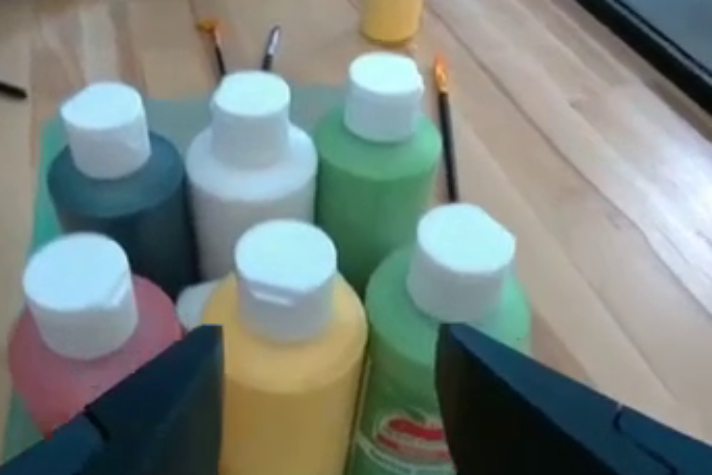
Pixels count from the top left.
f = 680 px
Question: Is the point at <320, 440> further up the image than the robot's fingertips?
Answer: no

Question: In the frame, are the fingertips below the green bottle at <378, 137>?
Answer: yes

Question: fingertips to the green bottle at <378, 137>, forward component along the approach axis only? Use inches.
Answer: 5.8 inches

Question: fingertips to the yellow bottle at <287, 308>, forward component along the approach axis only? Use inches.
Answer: 2.4 inches

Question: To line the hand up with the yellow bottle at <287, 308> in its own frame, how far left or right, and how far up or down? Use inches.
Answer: left by 0.4 inches and down by 0.8 inches

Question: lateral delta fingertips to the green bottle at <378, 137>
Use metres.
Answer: right by 0.025 metres

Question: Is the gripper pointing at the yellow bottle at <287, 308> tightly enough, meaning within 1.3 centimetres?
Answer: no

